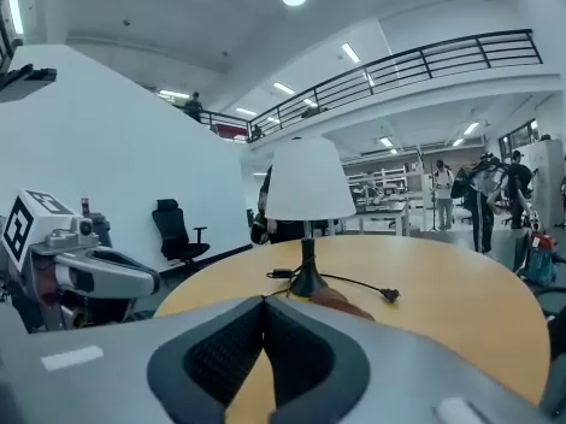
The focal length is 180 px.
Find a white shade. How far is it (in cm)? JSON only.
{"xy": [308, 183], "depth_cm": 33.9}
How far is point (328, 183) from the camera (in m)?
0.336
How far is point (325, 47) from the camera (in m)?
3.920
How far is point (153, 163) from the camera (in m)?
2.185
